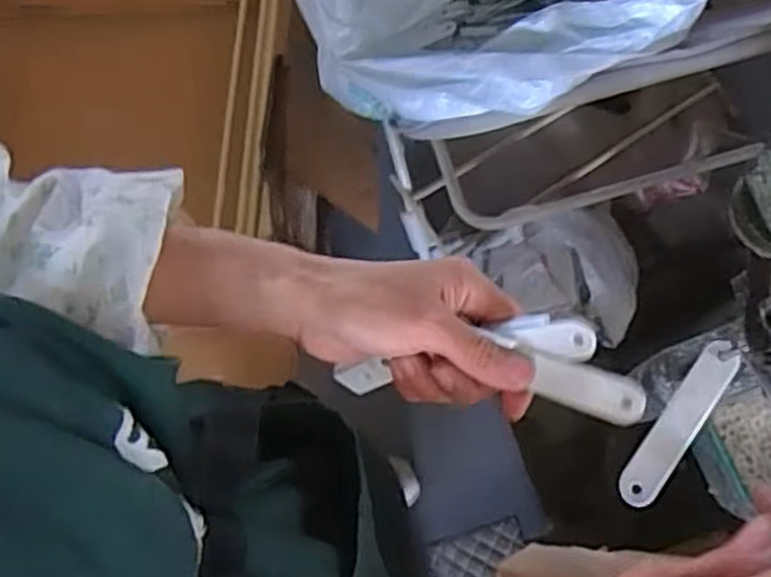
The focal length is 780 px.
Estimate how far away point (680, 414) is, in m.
0.367
